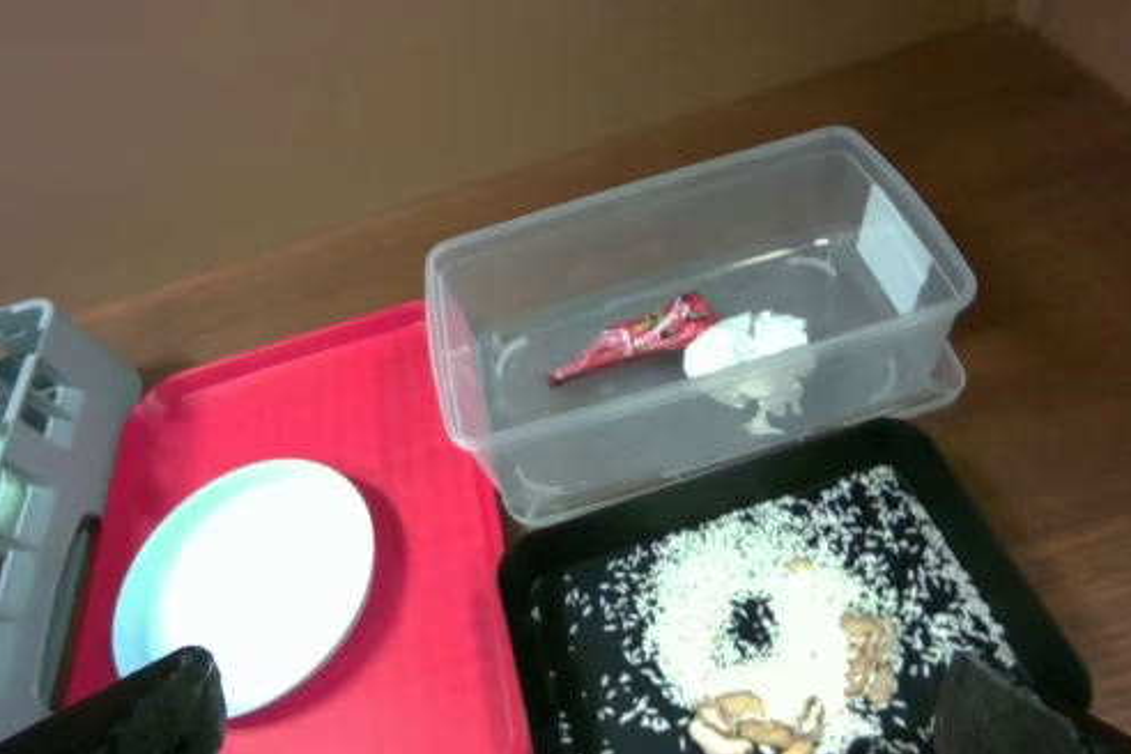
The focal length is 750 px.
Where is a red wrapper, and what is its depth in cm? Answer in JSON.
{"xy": [656, 334], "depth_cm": 55.1}
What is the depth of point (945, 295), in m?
0.437
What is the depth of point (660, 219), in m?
0.540
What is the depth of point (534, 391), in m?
0.559
